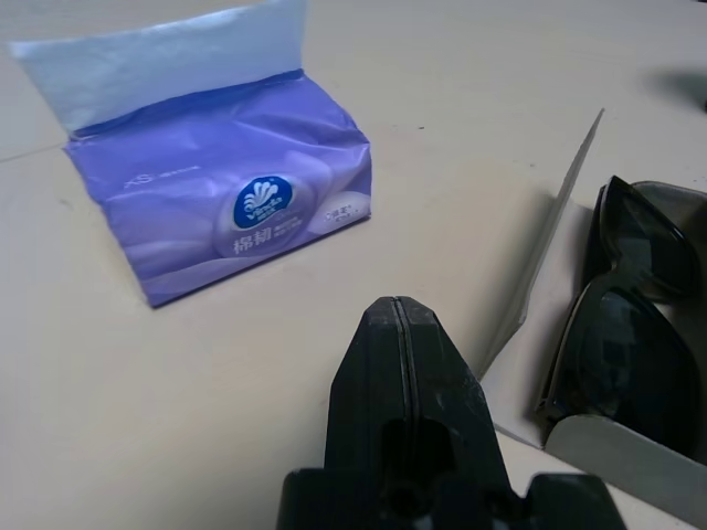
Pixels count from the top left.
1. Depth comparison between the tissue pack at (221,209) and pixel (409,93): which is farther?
pixel (409,93)
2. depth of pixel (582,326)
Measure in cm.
15
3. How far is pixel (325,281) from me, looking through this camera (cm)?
20
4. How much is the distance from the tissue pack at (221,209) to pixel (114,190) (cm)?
4
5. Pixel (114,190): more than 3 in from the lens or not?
yes
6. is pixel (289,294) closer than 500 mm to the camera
yes
